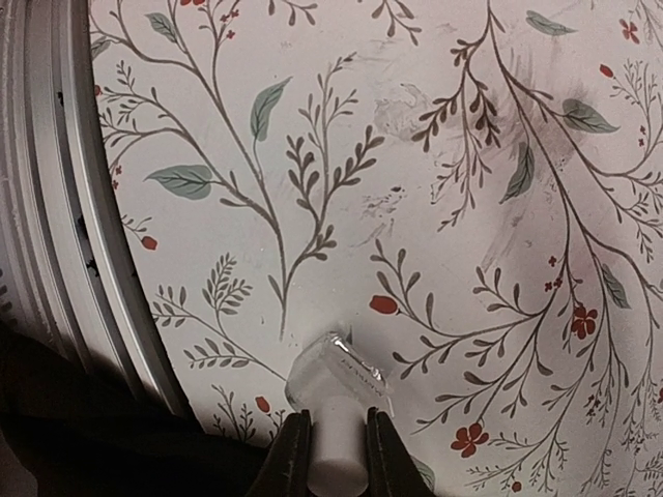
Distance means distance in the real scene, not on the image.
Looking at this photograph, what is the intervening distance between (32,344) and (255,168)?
0.151m

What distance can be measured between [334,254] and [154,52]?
4.96 inches

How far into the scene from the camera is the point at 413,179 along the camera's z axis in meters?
0.128

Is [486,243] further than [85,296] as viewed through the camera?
No

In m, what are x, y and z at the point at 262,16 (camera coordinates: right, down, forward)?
(-0.030, -0.099, 0.128)

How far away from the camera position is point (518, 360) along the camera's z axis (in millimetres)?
130

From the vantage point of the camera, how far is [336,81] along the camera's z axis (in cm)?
12.8

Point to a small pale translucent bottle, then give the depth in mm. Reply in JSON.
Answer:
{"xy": [334, 375], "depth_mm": 101}

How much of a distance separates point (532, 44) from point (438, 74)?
0.048 meters

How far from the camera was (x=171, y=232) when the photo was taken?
14.0 cm

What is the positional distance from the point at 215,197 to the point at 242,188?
12 mm

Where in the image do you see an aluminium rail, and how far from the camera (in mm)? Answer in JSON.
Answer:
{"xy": [62, 207], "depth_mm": 146}

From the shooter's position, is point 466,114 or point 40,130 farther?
point 40,130

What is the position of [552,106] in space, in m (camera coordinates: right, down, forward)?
(0.091, -0.058, 0.119)

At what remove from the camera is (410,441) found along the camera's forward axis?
13.8 cm

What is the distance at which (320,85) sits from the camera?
0.129 meters

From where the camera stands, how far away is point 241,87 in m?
0.132

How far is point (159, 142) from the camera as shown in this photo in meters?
0.137

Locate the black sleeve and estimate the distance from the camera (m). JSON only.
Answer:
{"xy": [104, 445], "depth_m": 0.120}
